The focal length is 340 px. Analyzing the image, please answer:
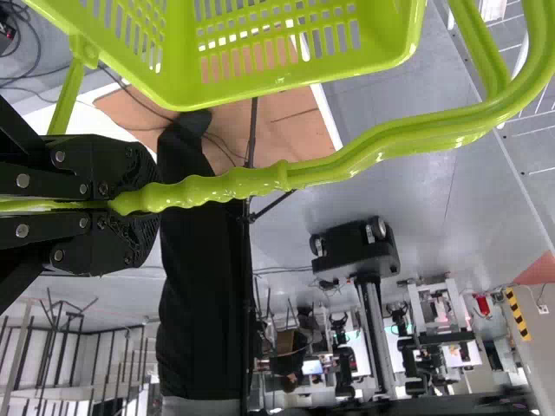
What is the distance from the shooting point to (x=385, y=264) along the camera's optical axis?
8.215 feet

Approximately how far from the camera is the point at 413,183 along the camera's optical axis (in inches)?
80.75

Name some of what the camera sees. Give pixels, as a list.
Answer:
- green basket (278,81)

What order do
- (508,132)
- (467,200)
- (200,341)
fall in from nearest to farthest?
1. (508,132)
2. (200,341)
3. (467,200)

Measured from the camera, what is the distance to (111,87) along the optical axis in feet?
3.919

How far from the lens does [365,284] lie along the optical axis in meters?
2.677

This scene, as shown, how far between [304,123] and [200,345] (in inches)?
35.66

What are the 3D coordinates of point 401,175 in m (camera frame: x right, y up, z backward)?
(0.721, 0.169, -1.963)

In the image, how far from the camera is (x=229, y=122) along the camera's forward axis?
135.2 cm

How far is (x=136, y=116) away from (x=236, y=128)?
0.383 meters

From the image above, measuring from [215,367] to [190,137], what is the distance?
840mm

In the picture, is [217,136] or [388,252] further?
[388,252]

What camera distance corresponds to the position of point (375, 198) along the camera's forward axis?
2199 mm

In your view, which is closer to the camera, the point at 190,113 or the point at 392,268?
the point at 190,113

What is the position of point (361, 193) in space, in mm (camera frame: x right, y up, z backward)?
(526, 68, -2129)

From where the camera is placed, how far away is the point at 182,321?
3.747 feet

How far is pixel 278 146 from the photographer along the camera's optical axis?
1.489 m

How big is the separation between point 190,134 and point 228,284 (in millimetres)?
600
